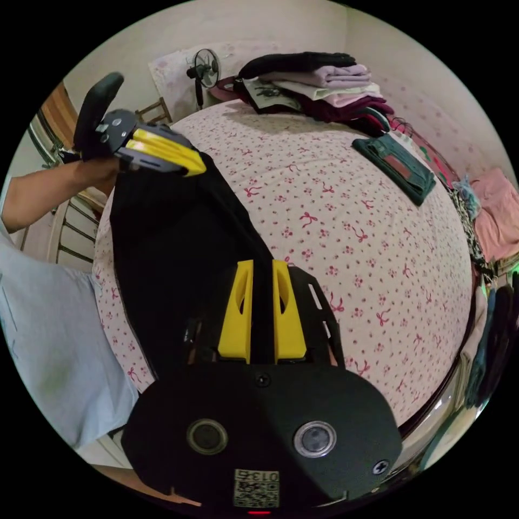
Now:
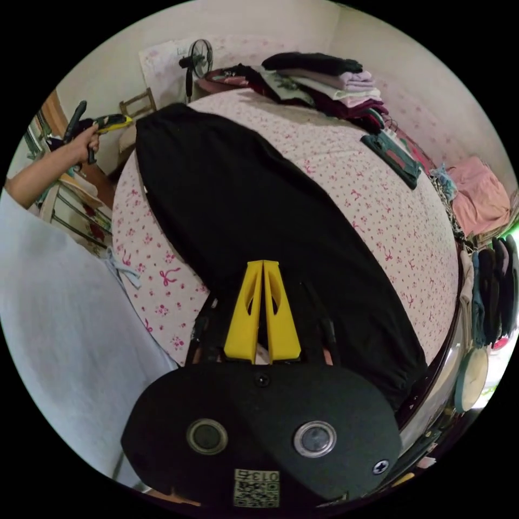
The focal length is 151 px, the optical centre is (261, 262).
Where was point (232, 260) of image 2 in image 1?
[147, 290]
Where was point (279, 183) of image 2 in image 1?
[204, 213]
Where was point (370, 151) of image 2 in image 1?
[361, 158]
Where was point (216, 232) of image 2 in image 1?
[142, 264]
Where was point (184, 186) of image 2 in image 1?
[134, 218]
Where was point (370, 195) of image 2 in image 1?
[334, 218]
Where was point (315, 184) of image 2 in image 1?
[241, 211]
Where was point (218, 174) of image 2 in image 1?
[158, 207]
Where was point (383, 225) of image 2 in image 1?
[341, 261]
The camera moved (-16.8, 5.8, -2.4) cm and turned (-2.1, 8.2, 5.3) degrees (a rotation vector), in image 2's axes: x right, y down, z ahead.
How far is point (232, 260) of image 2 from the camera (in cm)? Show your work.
Same point in image 1: (147, 290)
Lens distortion: too large to triangulate
Estimated depth ≈ 19.8 cm
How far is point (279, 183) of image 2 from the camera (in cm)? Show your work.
Same point in image 1: (204, 213)
Lens distortion: too large to triangulate
Estimated depth ≈ 24.0 cm
